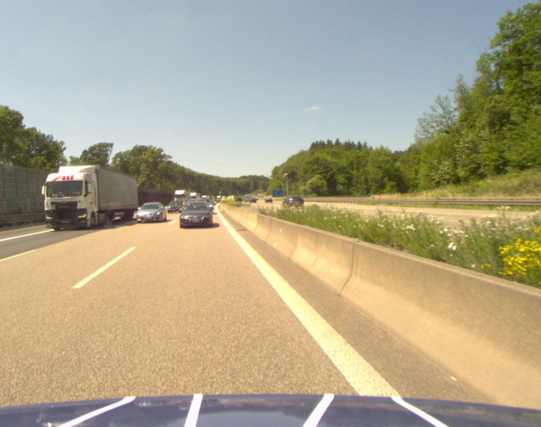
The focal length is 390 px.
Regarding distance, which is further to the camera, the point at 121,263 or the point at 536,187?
the point at 536,187

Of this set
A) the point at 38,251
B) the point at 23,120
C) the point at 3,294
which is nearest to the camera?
the point at 3,294

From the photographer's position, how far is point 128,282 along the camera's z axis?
24.9ft

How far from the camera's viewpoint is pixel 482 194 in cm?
3776

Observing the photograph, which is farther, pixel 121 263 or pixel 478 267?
pixel 121 263

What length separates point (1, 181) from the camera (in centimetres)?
2624

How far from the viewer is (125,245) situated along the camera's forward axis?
45.4ft

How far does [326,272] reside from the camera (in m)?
6.97

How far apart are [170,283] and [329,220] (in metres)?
4.38

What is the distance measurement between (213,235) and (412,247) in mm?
11911

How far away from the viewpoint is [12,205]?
27.6m

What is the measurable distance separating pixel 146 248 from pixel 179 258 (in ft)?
9.30

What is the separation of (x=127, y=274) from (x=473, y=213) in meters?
25.3

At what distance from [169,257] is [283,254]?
3320 mm

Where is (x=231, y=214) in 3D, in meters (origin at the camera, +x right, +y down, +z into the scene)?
(-3.58, 0.10, 31.74)

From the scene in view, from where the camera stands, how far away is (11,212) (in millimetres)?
27446

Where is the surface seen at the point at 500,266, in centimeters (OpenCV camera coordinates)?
(205, 49, 412)

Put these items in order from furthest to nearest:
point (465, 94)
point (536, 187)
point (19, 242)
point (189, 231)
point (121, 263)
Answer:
1. point (465, 94)
2. point (536, 187)
3. point (189, 231)
4. point (19, 242)
5. point (121, 263)

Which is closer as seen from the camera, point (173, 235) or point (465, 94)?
point (173, 235)

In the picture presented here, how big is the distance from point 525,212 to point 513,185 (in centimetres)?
779

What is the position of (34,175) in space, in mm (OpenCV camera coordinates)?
(-21722, -3435, 31714)

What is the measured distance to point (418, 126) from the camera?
280 feet

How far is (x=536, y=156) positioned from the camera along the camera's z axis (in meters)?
36.1
